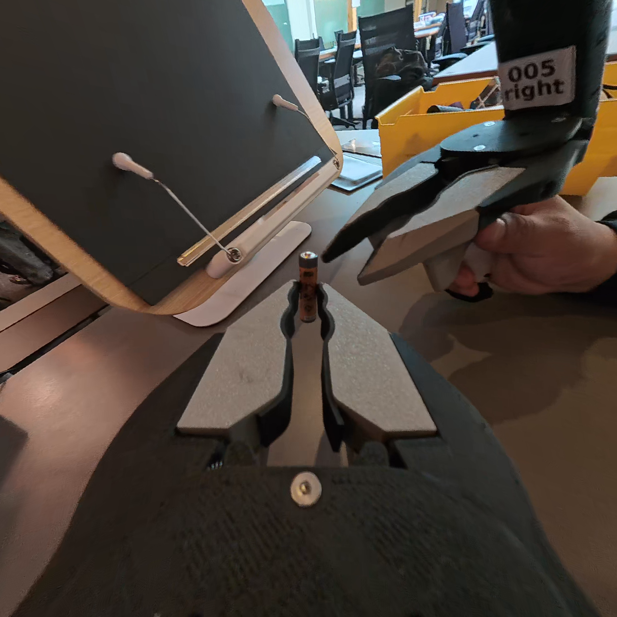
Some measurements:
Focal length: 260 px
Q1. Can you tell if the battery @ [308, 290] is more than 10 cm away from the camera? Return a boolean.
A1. True

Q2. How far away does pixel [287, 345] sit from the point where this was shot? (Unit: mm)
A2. Around 90 mm.

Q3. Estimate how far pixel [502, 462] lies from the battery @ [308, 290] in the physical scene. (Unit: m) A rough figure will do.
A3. The distance is about 0.11 m.

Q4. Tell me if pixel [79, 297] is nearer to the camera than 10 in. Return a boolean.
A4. False

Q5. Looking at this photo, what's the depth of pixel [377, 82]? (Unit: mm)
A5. Roughly 1649 mm from the viewpoint.

